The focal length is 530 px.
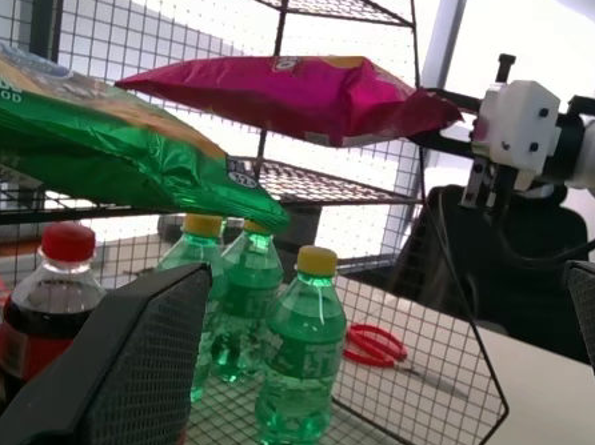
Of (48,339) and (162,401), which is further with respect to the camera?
(48,339)

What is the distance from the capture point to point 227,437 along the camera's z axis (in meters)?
0.41

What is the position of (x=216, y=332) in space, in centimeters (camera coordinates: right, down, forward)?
(-6.7, 9.2, 44.0)

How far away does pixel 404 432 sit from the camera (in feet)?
1.49

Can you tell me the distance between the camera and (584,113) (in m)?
0.34

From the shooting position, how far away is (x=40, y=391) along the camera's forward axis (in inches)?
2.49

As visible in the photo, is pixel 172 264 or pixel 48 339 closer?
pixel 48 339

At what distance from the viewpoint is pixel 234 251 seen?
46.8 cm

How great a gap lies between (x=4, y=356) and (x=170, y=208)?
19.3cm

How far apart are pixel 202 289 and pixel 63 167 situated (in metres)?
0.10

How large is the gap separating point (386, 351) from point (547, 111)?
382mm

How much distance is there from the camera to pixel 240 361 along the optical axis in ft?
1.56

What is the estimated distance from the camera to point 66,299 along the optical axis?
324mm

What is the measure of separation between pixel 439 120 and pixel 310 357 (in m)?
0.19

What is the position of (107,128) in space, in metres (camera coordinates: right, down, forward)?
(-0.063, -0.031, 0.180)

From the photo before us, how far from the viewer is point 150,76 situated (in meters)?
0.32

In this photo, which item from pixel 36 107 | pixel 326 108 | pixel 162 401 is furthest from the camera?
pixel 326 108

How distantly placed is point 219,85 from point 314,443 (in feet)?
0.90

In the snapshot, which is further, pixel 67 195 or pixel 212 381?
pixel 212 381

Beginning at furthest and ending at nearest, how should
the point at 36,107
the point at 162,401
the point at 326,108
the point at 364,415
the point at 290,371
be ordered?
the point at 364,415
the point at 290,371
the point at 326,108
the point at 36,107
the point at 162,401

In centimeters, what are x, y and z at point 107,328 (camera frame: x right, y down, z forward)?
(-2.6, 1.4, 7.2)

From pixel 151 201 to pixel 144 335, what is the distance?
5.02 inches

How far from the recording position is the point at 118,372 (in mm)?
66
